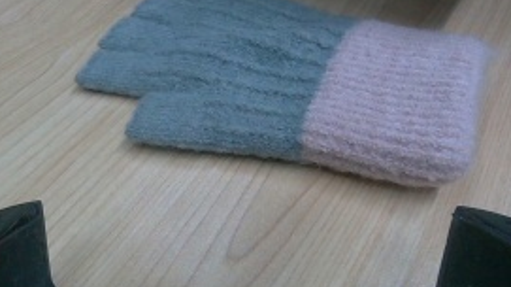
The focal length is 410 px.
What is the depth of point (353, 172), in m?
0.139
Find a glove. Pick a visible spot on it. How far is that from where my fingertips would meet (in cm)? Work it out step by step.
Where the fingertips would meet: pixel (240, 233), depth ≈ 11.4 cm
Glove: pixel (264, 78), depth ≈ 15.9 cm
Forward = object depth - fingertip depth = 15.9 - 11.4 = 4.5 cm
Right of the fingertips ≈ 1.4 cm
Down from the fingertips ≈ -5.7 cm
Total distance = sqrt(forward^2 + right^2 + down^2) = sqrt(4.5^2 + 1.4^2 + (-5.7)^2) = 7.4 cm
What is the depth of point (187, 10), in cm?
19.6
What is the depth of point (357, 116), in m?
0.137
